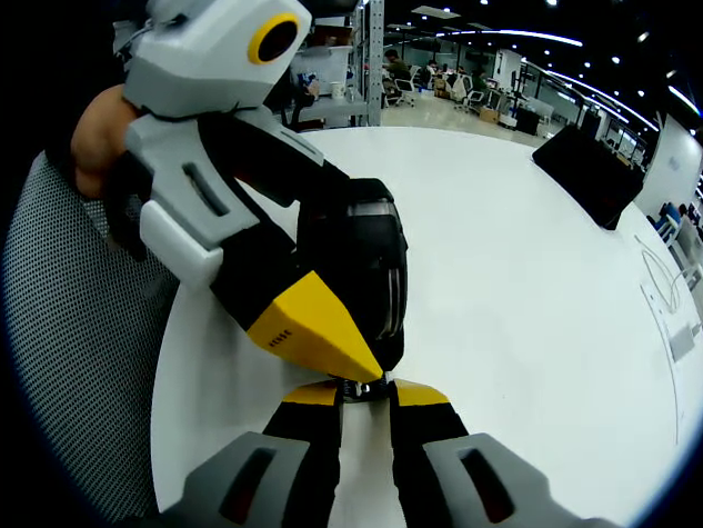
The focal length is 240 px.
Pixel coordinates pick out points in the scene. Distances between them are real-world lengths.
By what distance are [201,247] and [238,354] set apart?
0.098 meters

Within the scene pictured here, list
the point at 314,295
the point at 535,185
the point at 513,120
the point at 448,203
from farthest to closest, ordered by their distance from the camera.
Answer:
the point at 513,120 > the point at 535,185 > the point at 448,203 > the point at 314,295

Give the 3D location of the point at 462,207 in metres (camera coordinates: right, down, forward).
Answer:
(0.117, -0.061, 0.225)

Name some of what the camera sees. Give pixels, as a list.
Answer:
- mesh chair seat (72, 366)

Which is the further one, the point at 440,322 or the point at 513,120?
the point at 513,120

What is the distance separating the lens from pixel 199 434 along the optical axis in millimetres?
95

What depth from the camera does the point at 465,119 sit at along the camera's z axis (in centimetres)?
305.5

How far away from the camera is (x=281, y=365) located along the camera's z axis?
12.9 centimetres

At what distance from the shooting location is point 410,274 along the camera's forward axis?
17.0 centimetres

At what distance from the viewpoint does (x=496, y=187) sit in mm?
258

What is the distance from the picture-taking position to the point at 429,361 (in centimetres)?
12.7

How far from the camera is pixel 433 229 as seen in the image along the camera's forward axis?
20.2 cm

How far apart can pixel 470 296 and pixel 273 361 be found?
0.141 metres

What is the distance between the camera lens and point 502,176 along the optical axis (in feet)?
0.926

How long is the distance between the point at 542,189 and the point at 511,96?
5.007m

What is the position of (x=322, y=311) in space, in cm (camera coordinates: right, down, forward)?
(-1.0, 1.6, 7.6)

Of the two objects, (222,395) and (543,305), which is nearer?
(222,395)

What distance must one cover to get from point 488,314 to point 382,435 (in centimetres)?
10.7
